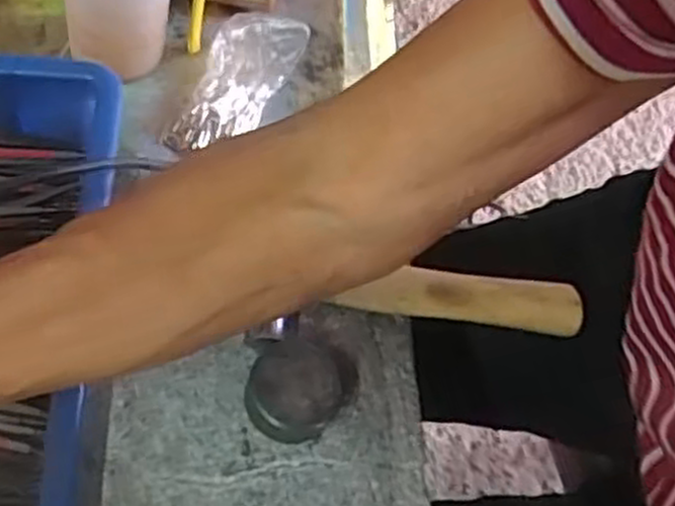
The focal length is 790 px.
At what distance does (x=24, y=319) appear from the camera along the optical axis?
239 millimetres

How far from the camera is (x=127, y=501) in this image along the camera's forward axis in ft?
1.015

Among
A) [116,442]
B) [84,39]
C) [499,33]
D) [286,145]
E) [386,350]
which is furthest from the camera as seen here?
[84,39]

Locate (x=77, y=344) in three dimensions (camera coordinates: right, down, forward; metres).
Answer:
(-0.083, 0.030, 0.246)

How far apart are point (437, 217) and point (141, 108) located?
262mm

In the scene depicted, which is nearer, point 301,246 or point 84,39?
point 301,246

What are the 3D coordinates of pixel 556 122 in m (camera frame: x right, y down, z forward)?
(0.065, -0.040, 0.253)

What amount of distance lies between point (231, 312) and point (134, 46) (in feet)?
0.818

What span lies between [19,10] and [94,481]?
1.049ft

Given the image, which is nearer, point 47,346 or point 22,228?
point 47,346

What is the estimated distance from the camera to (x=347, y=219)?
10.34 inches

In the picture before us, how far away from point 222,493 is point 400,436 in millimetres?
80

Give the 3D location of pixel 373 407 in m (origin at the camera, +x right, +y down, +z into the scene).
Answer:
(0.014, 0.066, 0.354)

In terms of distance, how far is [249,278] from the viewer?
26.1cm

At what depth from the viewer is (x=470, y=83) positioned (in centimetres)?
23.8

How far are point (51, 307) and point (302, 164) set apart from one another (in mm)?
93

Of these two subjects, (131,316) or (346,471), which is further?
(346,471)

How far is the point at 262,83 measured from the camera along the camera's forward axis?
19.10 inches

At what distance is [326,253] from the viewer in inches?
10.54

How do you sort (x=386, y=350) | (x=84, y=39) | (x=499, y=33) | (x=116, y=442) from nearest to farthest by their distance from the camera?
1. (x=499, y=33)
2. (x=116, y=442)
3. (x=386, y=350)
4. (x=84, y=39)

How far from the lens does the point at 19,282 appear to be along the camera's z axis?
0.239 meters

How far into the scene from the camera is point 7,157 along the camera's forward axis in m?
0.386

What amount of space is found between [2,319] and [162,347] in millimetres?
52
